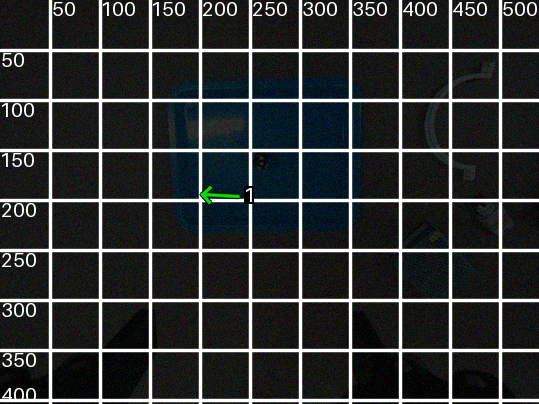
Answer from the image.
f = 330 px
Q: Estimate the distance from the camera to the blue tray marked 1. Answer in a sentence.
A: It's roughly 61.3 cm from the lens.
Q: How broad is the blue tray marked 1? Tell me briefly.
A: About 33.3 cm, judging by the image.
